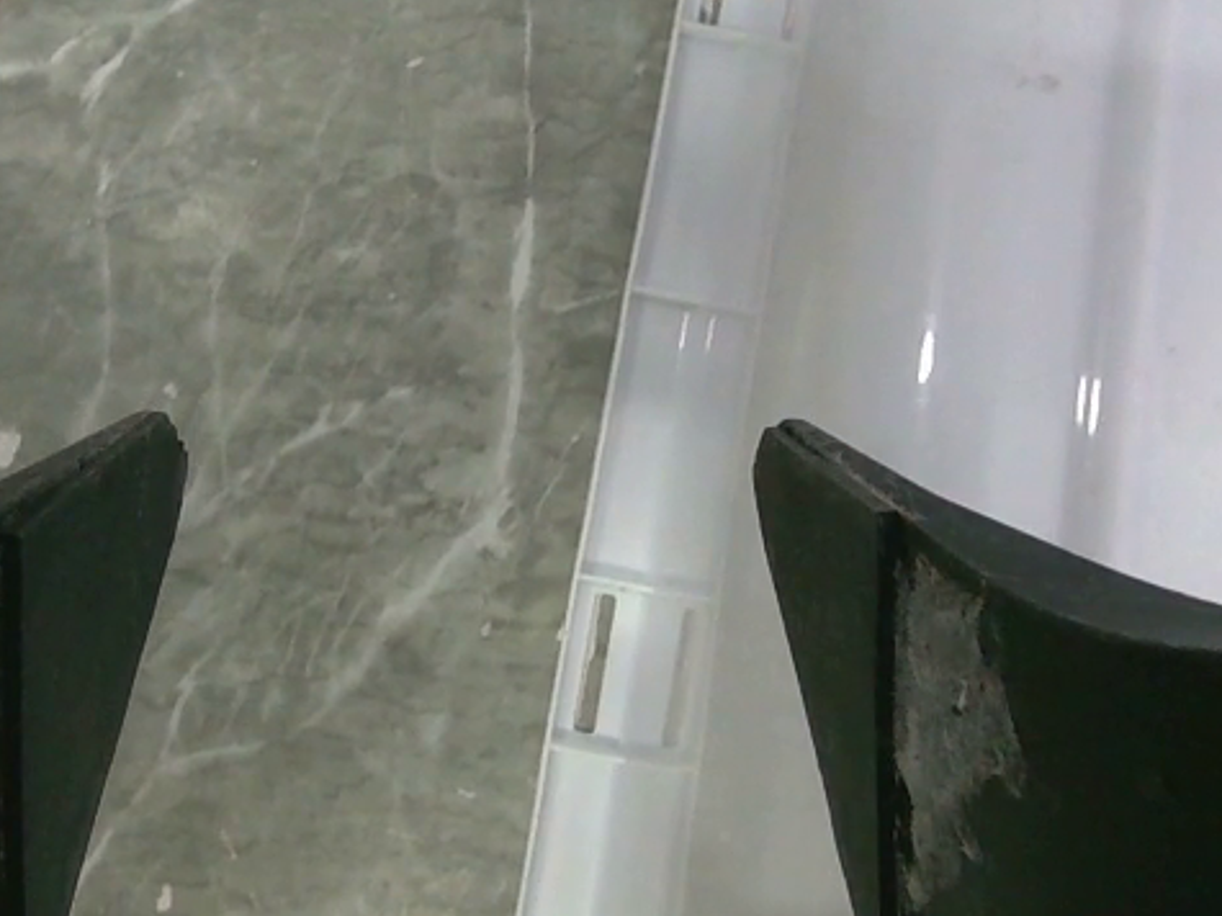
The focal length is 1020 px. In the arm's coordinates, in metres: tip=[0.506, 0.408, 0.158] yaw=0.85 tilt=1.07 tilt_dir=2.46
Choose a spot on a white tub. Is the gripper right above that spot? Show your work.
White tub: at (976, 219)
Where the gripper would land: (534, 464)
Offset right in the picture ≈ 0.129 m
Offset up in the picture ≈ 0.070 m
Picture right, in the arm's axes = (cos(yaw), sin(yaw)) = (cos(0.85), sin(0.85)) = (0.660, 0.751)
Picture up, in the arm's axes = (-sin(yaw), cos(yaw)) = (-0.751, 0.660)
Move = offset right * picture right + offset up * picture up = 0.129 * (0.660, 0.751) + 0.070 * (-0.751, 0.660) = (0.033, 0.143) m
Target = tip + move = (0.506, 0.408) + (0.033, 0.143) = (0.539, 0.551) m
Distance to move = sqrt(0.033^2 + 0.143^2) = 0.147 m
Lined up (within 0.02 m)? 0.147 >= 0.02, so no
